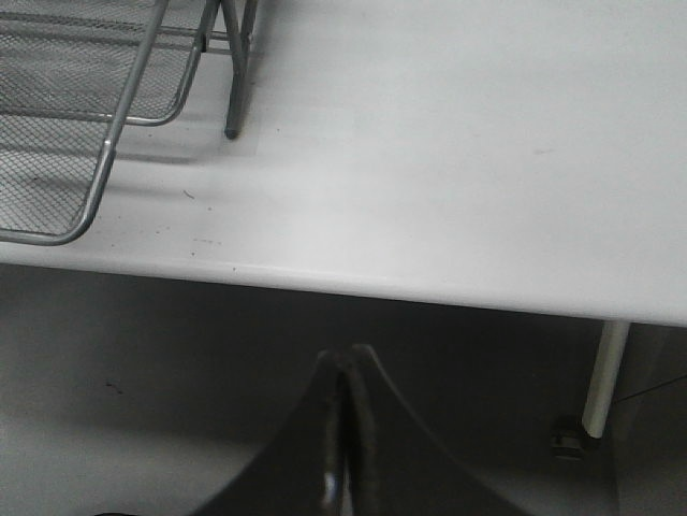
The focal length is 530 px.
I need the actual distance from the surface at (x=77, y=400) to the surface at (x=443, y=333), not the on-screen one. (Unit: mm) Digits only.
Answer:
738
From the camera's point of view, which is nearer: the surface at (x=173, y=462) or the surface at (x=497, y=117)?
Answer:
surface at (x=497, y=117)
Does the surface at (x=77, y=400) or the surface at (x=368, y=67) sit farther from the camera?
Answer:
surface at (x=77, y=400)
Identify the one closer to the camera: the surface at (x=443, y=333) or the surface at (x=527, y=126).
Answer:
surface at (x=527, y=126)
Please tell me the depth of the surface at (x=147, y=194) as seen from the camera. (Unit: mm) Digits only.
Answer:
398
